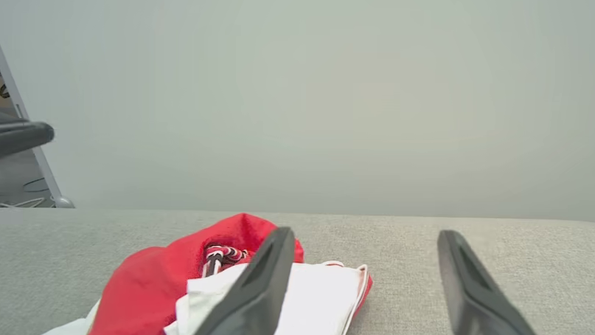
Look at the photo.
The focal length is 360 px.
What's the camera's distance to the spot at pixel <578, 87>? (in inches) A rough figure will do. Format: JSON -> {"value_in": 19}
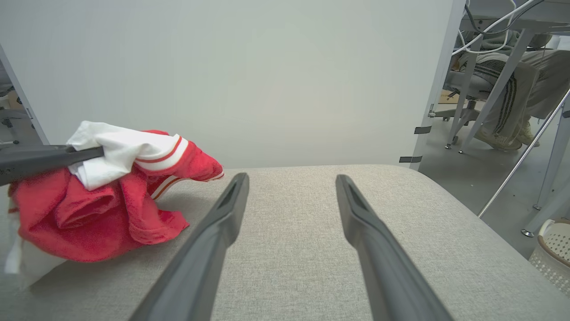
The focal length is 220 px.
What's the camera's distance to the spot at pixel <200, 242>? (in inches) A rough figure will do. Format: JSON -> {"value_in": 3}
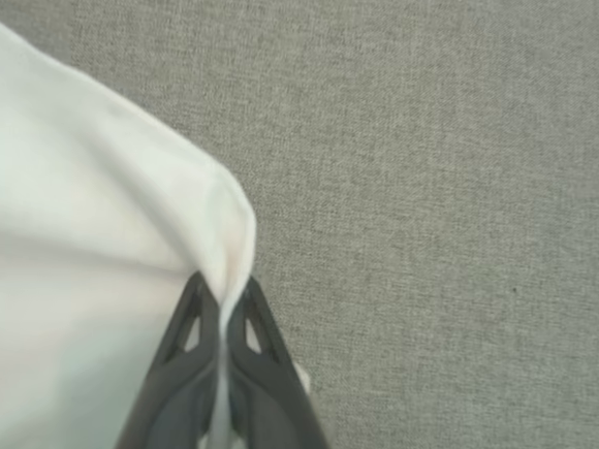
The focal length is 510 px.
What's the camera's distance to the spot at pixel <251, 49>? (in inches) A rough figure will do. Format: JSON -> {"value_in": 8}
